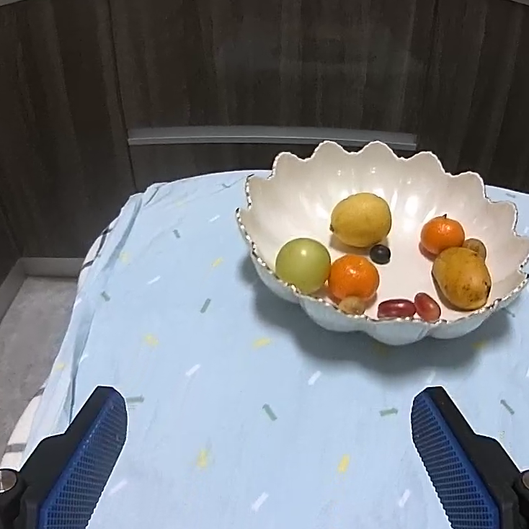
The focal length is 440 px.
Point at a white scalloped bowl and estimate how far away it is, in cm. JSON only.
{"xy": [419, 179], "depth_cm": 48.6}
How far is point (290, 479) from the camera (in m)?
0.273
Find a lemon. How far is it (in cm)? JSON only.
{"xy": [361, 220], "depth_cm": 41.7}
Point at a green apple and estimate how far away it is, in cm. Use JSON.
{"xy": [303, 263], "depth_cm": 36.3}
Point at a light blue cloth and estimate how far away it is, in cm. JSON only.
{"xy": [310, 470], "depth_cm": 27.9}
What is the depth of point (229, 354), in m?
0.353
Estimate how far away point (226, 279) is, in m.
0.418
